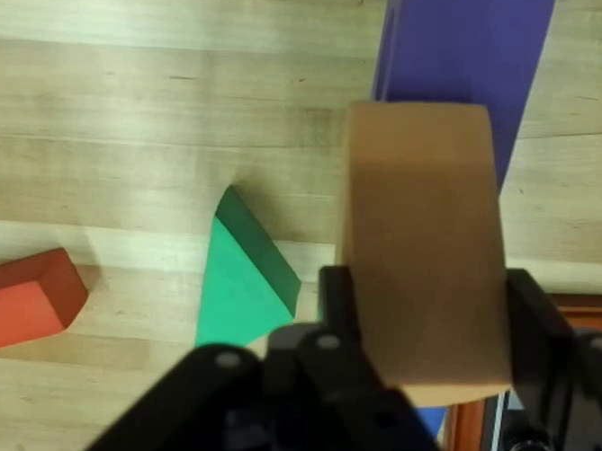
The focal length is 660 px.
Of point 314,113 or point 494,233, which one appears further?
point 314,113

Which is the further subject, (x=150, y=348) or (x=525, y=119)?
(x=150, y=348)

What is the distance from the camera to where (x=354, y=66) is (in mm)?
325

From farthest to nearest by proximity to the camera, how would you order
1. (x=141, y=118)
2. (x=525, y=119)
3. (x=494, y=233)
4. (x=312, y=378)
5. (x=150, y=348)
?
1. (x=150, y=348)
2. (x=141, y=118)
3. (x=525, y=119)
4. (x=494, y=233)
5. (x=312, y=378)

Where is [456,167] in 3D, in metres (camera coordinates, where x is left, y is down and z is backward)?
(-0.039, -0.015, -0.166)

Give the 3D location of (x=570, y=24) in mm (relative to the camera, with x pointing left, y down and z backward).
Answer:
(-124, -93, -306)

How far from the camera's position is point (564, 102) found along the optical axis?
1.056 feet

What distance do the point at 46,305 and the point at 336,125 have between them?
187 mm

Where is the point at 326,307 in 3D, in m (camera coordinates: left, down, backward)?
(-0.005, 0.018, -0.144)

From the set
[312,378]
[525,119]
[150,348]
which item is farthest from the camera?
[150,348]

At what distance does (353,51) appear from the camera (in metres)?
0.322

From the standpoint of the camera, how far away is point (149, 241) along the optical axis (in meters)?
0.383

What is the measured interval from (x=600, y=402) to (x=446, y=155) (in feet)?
0.265

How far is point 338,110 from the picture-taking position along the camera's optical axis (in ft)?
1.100

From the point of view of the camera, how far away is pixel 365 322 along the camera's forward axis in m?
0.152

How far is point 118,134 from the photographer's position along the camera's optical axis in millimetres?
354

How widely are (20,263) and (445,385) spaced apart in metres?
0.313

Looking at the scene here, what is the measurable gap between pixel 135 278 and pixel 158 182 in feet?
0.218

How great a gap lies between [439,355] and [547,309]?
0.085 feet

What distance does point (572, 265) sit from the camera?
1.187 ft

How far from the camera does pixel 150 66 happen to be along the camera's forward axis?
33.6 centimetres

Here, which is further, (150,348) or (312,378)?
(150,348)

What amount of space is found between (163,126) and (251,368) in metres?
0.255
